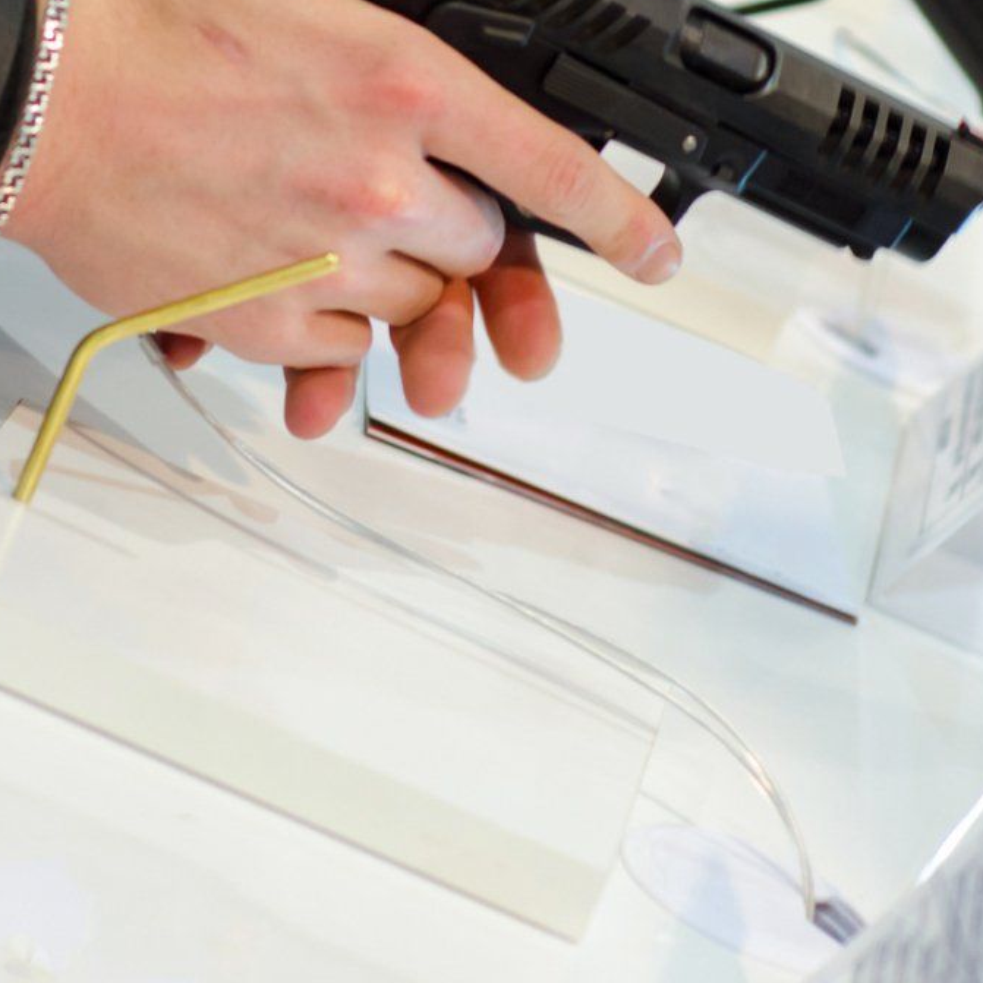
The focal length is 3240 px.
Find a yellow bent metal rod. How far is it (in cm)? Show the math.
Pixel: (151, 325)
Endpoints: (16, 478), (334, 252)
Span in the image = √((334 - 16)² + (478 - 252)²) = 390 px
Real span ≈ 9.4 cm
Depth = focal length · real span / span in the image = 3240 · 9.4 / 390 = 78.1 cm
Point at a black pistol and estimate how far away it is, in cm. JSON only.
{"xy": [658, 66], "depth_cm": 80.4}
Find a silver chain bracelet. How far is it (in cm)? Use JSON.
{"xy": [28, 134], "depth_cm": 75.1}
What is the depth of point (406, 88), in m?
0.769
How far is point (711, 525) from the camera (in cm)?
87.8
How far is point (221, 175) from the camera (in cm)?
77.1
